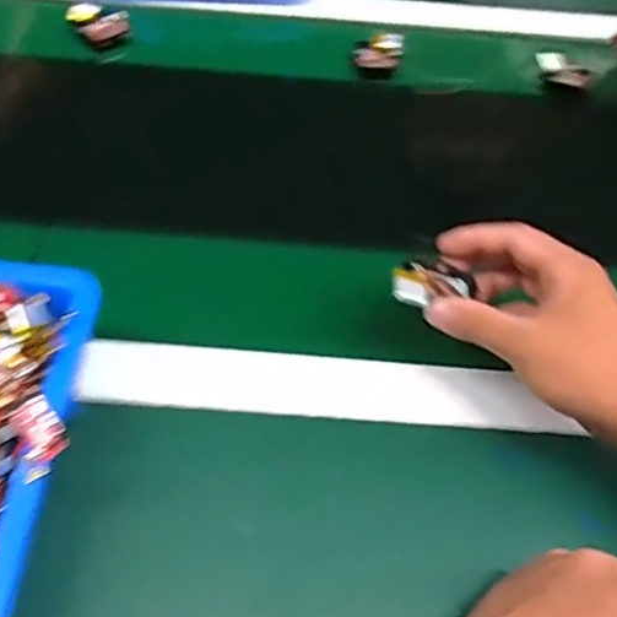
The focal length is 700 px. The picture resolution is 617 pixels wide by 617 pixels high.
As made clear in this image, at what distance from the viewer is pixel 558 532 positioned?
40.0cm

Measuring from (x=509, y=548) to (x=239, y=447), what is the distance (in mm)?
159

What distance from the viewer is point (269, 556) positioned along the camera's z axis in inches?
15.72

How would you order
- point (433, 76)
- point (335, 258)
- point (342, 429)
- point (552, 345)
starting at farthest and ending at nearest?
point (433, 76)
point (335, 258)
point (342, 429)
point (552, 345)

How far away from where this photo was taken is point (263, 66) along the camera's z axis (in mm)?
641

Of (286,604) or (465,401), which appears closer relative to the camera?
(286,604)

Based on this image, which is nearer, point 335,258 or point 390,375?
point 390,375

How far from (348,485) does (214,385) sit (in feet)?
0.334

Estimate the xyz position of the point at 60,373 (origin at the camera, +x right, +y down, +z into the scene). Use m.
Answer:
(-0.125, 0.033, 0.344)

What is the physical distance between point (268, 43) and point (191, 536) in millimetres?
459

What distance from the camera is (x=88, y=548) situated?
36.4 cm

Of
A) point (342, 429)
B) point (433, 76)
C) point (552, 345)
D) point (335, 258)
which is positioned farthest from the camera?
point (433, 76)

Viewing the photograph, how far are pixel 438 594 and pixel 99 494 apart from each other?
195 millimetres

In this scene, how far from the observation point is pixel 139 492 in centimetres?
38.5

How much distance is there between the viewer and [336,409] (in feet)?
1.442

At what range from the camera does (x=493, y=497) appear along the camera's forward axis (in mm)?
407

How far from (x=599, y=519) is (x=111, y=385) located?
290 millimetres

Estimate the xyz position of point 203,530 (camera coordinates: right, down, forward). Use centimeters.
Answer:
(-6.1, 12.7, 39.4)

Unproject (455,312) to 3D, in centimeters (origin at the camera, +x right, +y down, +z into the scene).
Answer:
(7.9, 0.2, 39.8)

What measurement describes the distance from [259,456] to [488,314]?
0.496 feet

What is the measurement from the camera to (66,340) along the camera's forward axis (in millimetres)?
347

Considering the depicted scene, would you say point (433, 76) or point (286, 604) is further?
point (433, 76)

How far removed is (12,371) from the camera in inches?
13.75
